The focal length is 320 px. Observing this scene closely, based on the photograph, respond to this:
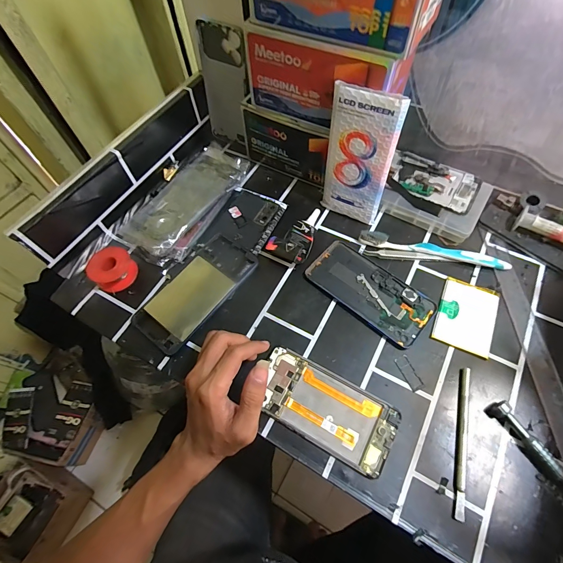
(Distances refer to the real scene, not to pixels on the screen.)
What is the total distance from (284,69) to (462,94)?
0.714 ft

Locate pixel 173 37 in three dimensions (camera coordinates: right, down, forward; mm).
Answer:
(-250, -561, 743)

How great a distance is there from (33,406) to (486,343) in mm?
1151

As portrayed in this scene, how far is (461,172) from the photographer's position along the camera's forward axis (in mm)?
447

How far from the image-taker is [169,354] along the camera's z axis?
0.373 m

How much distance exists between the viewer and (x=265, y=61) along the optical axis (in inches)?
14.87

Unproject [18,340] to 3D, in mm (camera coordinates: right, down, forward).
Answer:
(-818, 184, 1002)

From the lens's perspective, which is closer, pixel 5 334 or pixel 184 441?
pixel 184 441

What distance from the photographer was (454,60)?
1.216 ft

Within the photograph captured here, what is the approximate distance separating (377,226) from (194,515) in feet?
1.701

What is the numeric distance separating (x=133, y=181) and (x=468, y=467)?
526 millimetres

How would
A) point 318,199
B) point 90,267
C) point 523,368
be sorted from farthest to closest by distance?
1. point 318,199
2. point 90,267
3. point 523,368

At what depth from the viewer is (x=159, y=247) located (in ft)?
1.336

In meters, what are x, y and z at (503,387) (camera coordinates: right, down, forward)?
(0.238, 0.113, 0.346)

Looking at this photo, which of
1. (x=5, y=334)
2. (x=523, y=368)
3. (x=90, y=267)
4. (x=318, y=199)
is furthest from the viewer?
(x=5, y=334)

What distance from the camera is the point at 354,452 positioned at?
31.7cm

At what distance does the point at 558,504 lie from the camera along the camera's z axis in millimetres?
294

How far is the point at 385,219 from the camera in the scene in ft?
1.509

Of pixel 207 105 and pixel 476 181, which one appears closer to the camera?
pixel 476 181

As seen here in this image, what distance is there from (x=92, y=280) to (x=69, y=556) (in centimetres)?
28.2

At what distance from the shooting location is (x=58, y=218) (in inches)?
15.24

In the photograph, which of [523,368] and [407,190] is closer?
[523,368]

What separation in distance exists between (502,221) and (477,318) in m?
0.155
